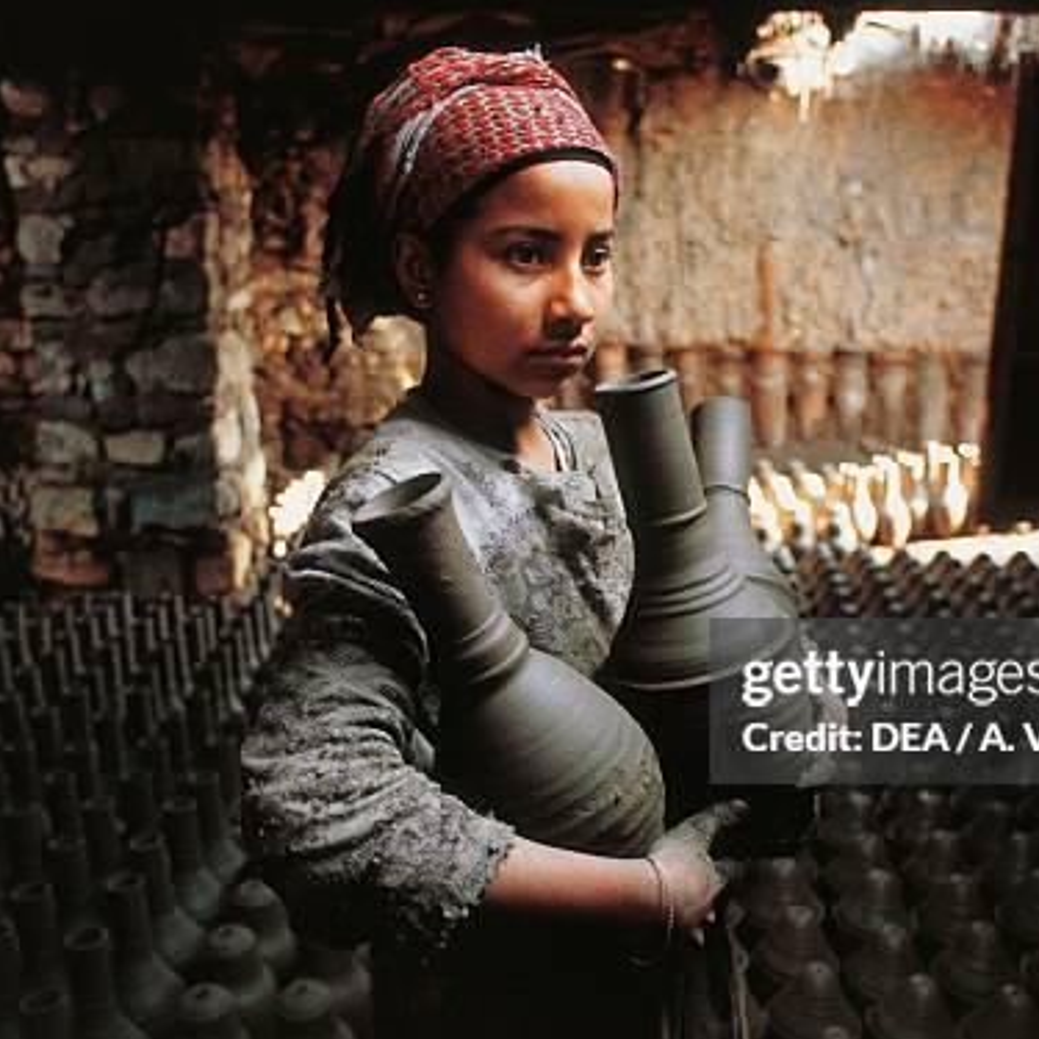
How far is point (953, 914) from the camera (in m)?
2.330
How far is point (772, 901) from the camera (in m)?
2.379
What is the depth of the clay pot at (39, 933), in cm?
192.3
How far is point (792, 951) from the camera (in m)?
2.152
